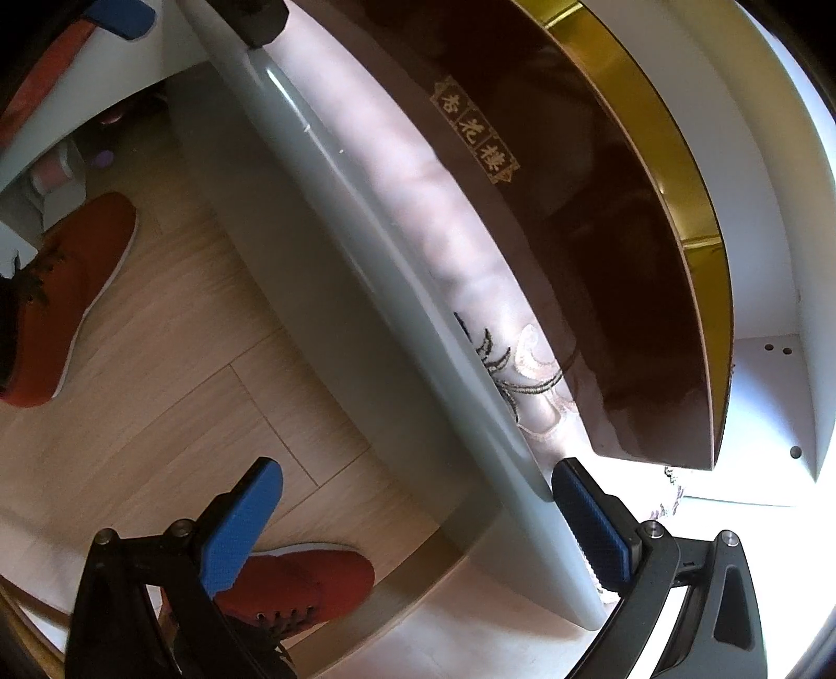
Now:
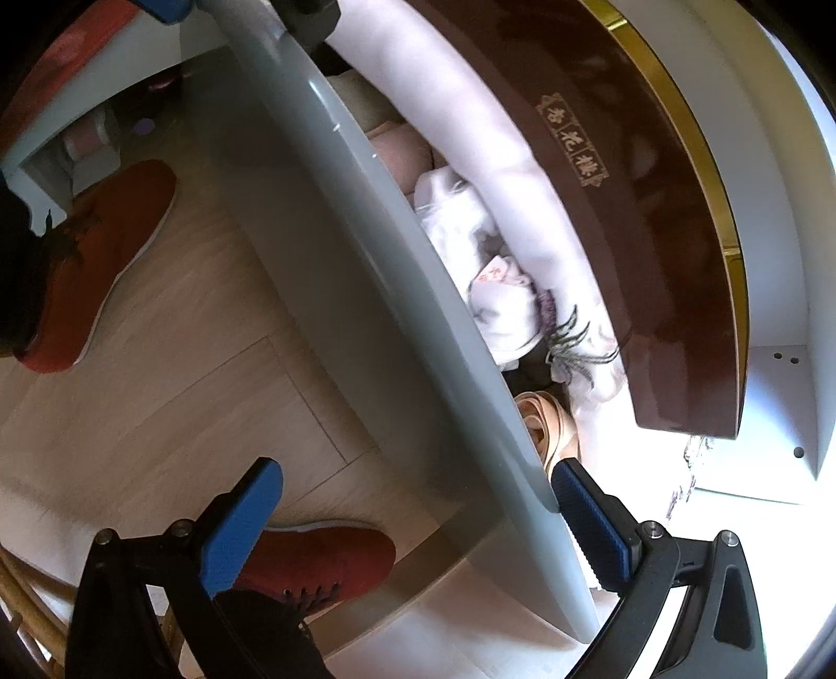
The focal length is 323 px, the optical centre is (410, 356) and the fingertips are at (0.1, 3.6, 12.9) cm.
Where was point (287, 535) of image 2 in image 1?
[262, 559]
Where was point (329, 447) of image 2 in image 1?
[299, 470]
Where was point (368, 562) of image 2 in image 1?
[345, 584]
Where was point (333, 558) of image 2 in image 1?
[309, 581]
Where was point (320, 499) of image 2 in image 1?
[294, 522]
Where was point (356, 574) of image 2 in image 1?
[332, 597]
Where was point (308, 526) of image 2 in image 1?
[282, 550]
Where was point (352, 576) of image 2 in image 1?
[329, 598]
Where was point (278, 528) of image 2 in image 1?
[254, 553]
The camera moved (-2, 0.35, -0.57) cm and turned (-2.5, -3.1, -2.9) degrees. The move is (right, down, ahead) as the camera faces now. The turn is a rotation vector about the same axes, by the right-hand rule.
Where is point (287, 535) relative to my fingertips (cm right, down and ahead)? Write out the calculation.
Same point in image 1: (262, 559)
Lens distortion: too large to triangulate
Depth by eye: about 27.7 cm
Right of the camera: about -12.7 cm
Down from the camera: about 18.4 cm
From the fingertips = (right, down, depth) - fingertips = (-12.7, 18.4, 27.7) - (0.1, 3.6, 12.9) = (-12.8, 14.8, 14.8) cm
Between the fingers? no
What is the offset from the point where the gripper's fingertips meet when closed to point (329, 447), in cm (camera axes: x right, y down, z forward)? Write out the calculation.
Same point in image 1: (299, 470)
Lens distortion: too large to triangulate
Depth by eye: about 34.5 cm
Right of the camera: about -9.2 cm
Down from the camera: about 10.3 cm
From the fingertips = (right, down, depth) - fingertips = (-9.2, 10.3, 34.5) - (0.1, 3.6, 12.9) = (-9.3, 6.7, 21.6) cm
Between the fingers? no
